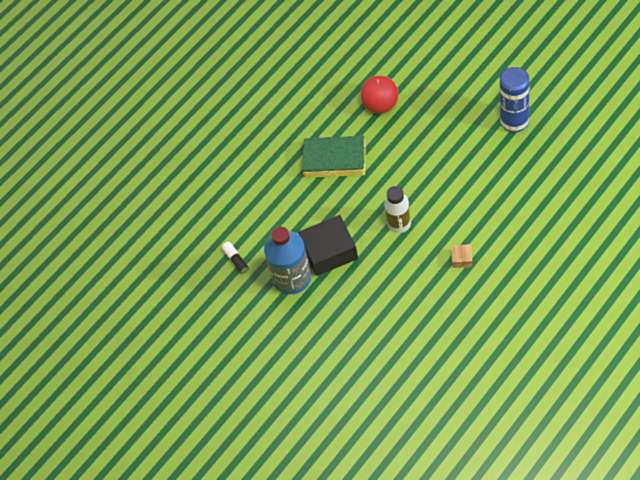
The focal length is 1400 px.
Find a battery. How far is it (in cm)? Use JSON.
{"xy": [235, 257], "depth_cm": 248.5}
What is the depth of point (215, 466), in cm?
229.5
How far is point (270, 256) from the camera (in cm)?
237.0
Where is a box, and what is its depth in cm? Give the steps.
Location: (328, 245)
Edges: (320, 223), (337, 267)
Size in the image = √((337 − 320)² + (267 − 223)²) = 47 px
Actual size ≈ 8.3 cm
Distance from the camera = focal length × actual size ÷ size in the image = 1400 × 8.3 ÷ 47 = 247.2 cm
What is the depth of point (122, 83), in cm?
275.3
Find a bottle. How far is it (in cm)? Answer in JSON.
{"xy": [397, 210], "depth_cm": 243.3}
